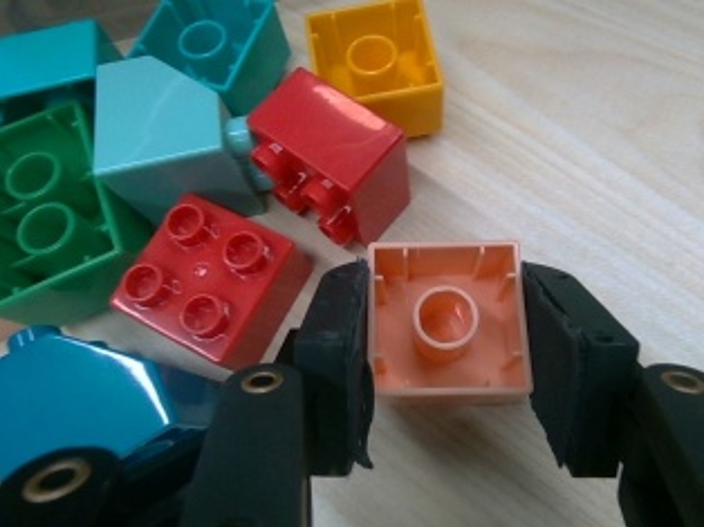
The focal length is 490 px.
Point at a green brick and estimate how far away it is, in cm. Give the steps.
Pixel: (36, 225)
Endpoints: (8, 126), (86, 316)
Size in pixels = sqrt((86 - 8)^2 + (316 - 126)^2) = 205 px
Real size ≈ 5.2 cm
Depth = focal length * real size / size in pixels = 490 * 5.2 / 205 = 12.4 cm
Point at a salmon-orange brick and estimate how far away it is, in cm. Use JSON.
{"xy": [447, 326], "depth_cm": 9.5}
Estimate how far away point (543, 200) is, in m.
0.132
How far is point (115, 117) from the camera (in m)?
0.111
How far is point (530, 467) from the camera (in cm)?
10.9
